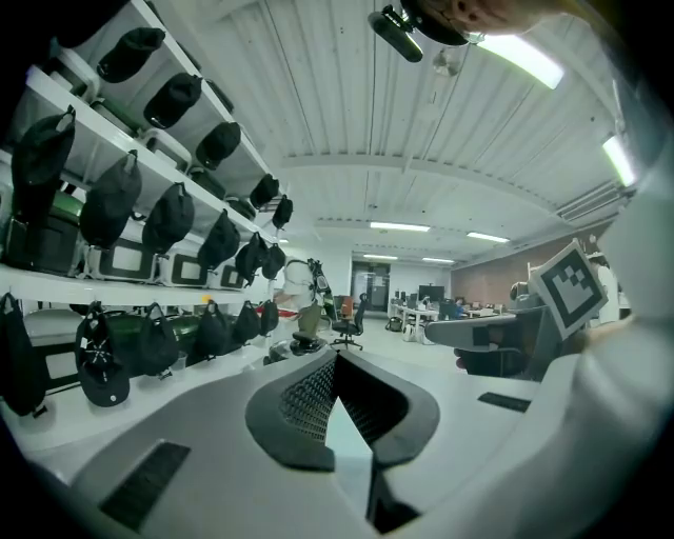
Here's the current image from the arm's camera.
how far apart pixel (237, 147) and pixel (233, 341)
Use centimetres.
112.6 centimetres.
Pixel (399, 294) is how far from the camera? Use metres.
4.819 metres.
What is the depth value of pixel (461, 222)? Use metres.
3.081 metres.
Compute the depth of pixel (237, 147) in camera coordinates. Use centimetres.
69.2 centimetres.
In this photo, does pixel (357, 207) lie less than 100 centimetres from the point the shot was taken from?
No.
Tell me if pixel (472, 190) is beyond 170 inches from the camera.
No.
